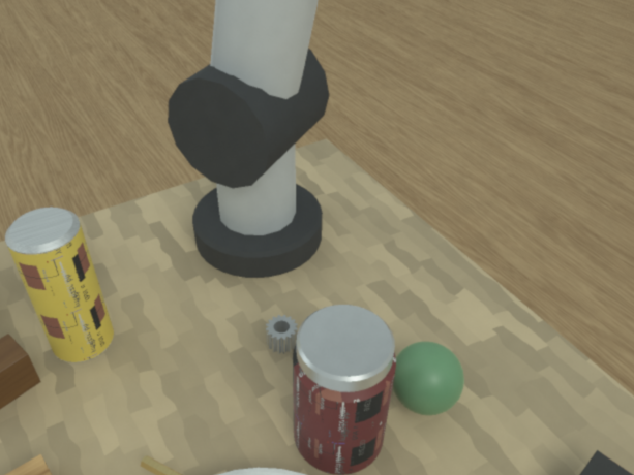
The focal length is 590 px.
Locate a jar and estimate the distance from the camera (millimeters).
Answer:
[341, 387], 364 millimeters

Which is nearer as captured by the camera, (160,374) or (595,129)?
(160,374)

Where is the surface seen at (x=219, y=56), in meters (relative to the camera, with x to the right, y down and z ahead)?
(-0.078, -0.146, 0.473)

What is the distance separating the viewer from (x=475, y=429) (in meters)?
0.47

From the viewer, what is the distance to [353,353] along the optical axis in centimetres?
37.3

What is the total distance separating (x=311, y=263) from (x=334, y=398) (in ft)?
0.81

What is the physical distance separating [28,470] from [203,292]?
216 mm

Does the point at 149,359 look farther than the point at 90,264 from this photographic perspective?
Yes

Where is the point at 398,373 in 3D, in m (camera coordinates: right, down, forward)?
(0.062, 0.104, 0.453)

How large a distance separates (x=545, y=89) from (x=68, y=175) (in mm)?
1743

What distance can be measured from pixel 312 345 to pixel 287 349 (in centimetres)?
14.5

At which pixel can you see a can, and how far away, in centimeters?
[61, 282], 44.1 centimeters

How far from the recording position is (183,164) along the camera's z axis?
1.85m

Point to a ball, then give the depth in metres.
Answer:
[427, 378], 0.440 metres

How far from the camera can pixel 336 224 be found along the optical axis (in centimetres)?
65.4

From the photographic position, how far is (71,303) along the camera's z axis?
0.46 metres

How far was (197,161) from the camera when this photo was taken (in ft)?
1.73

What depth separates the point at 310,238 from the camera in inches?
23.15

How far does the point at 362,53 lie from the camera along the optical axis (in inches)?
98.82

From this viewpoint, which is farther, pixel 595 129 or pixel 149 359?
pixel 595 129
